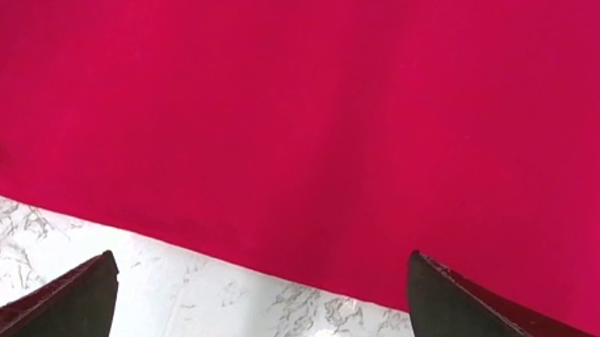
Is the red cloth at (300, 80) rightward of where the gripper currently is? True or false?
true
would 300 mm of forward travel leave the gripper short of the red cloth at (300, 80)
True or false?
false
